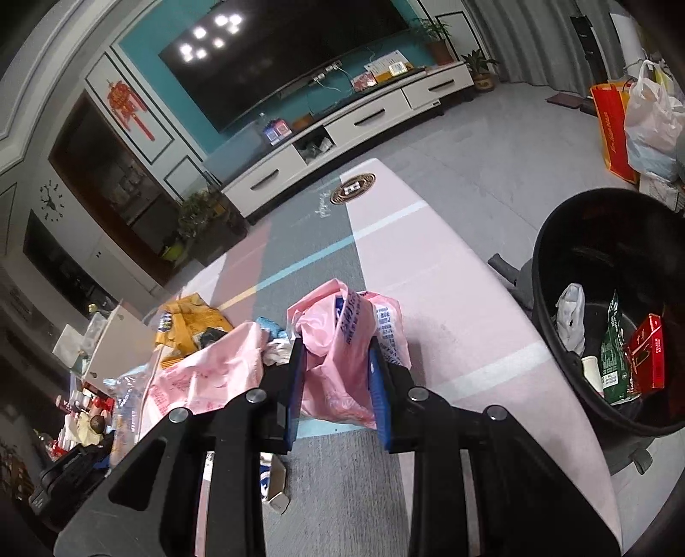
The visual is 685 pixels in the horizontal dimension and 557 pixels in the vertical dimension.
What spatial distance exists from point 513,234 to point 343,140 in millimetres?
1331

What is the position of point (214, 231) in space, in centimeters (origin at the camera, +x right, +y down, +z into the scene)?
(-85.5, -32.1, 164.6)

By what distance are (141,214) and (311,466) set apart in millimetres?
3615

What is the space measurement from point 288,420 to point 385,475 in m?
0.113

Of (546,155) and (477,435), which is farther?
(546,155)

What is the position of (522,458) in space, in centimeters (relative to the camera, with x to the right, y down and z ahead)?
(4.8, 4.7, 4.4)

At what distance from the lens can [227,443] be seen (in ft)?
0.172

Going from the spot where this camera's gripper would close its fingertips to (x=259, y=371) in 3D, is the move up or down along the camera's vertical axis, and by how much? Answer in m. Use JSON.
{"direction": "down", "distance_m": 0.029}

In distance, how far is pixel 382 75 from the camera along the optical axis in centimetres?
151.7

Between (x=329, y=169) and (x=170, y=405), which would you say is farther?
(x=329, y=169)

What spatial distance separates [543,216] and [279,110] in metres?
1.825

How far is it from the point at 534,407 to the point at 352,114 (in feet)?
5.960

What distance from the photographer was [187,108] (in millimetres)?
1470

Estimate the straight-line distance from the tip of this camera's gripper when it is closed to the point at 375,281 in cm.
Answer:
12.9

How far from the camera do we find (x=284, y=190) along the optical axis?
1.802 metres

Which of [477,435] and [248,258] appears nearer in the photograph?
[477,435]

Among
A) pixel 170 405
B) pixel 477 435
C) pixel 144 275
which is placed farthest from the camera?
pixel 144 275

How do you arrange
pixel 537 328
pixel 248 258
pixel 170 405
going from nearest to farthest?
pixel 537 328 < pixel 170 405 < pixel 248 258

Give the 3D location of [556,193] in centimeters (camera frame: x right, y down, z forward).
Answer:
(76.0, -29.8, 65.5)

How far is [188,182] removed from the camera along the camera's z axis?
6.133 ft

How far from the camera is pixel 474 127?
1221mm

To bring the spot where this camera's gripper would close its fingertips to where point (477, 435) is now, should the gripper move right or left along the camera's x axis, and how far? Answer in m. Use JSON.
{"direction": "right", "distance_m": 0.039}

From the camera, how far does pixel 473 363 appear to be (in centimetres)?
15.2

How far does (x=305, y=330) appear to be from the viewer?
11.4 cm

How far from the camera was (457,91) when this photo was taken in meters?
1.482

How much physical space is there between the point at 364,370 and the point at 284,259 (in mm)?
290

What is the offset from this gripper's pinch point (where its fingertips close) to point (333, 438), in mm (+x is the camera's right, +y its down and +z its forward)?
(-6, 80, 37)
